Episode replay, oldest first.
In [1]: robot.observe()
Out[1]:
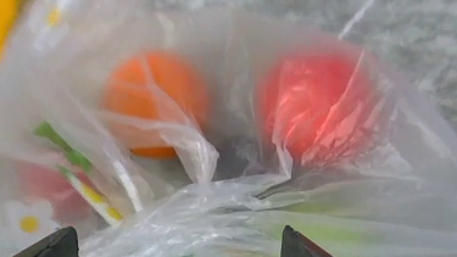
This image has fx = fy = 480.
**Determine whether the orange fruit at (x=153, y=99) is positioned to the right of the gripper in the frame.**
nope

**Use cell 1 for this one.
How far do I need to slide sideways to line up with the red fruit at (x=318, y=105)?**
right 86 millimeters

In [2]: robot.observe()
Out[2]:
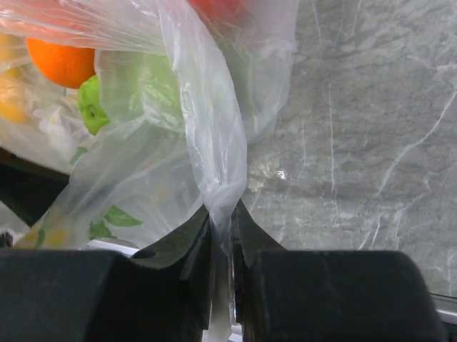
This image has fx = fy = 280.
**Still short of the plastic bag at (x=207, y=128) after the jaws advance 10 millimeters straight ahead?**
yep

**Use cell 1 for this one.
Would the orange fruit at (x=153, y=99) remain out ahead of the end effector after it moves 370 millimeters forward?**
nope

